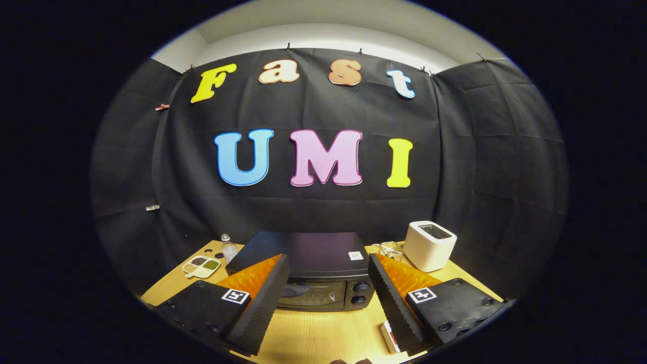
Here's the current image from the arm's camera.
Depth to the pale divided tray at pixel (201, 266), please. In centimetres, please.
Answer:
43.6
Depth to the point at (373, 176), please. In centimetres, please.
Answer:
86.0
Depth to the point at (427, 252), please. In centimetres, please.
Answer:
45.4
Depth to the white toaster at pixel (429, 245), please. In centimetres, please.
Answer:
44.9
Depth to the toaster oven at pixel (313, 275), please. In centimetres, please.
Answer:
28.4
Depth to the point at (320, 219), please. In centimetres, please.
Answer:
84.1
